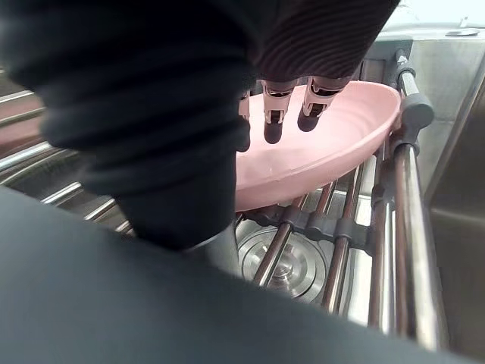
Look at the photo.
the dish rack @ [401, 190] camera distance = 103mm
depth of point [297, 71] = 86mm
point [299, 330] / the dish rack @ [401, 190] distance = 91mm
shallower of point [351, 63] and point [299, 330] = point [299, 330]
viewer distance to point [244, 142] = 60mm
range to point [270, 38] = 69mm
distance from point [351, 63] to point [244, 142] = 60mm
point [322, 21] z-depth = 64mm
